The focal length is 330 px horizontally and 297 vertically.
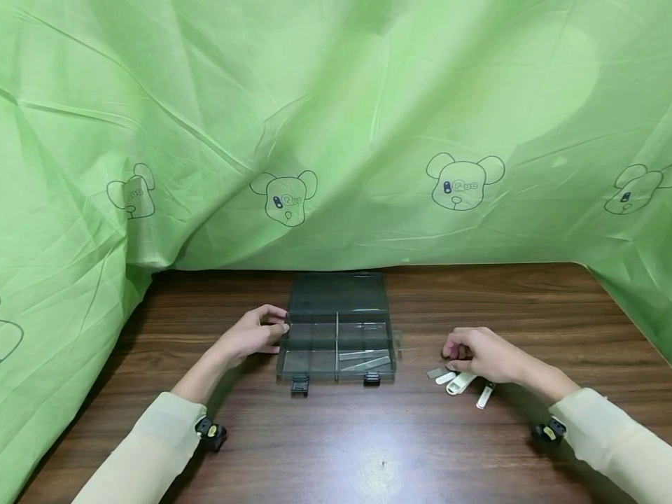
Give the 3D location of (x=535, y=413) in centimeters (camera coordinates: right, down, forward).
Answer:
(30.3, 27.3, 48.7)

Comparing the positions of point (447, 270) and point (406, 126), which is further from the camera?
point (447, 270)

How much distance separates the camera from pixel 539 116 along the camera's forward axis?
0.452 meters

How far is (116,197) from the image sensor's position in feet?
1.683

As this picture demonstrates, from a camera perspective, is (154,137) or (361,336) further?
(361,336)

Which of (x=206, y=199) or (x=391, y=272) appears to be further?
(x=391, y=272)

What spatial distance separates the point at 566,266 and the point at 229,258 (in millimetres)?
759

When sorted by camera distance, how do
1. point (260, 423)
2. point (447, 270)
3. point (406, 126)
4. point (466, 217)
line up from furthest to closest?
point (447, 270) > point (466, 217) > point (260, 423) > point (406, 126)

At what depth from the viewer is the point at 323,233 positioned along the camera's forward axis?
618mm

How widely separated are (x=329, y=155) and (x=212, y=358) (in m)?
0.368

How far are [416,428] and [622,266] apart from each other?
554mm

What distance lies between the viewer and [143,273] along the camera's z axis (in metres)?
0.700

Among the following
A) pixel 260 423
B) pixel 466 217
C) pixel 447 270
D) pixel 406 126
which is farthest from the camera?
pixel 447 270

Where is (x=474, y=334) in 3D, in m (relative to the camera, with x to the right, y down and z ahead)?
(0.217, 0.144, 0.503)

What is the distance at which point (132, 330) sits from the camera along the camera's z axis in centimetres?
64.7

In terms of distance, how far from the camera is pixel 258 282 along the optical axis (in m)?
0.777

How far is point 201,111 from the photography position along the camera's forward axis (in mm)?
446

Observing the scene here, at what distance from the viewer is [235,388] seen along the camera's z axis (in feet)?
1.804

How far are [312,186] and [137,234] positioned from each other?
0.358 meters

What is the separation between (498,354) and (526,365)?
3.8 centimetres

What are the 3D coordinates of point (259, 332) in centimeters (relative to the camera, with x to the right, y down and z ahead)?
(-12.0, 13.9, 51.4)

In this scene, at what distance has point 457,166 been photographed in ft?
1.722

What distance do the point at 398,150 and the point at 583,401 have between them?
1.415 ft
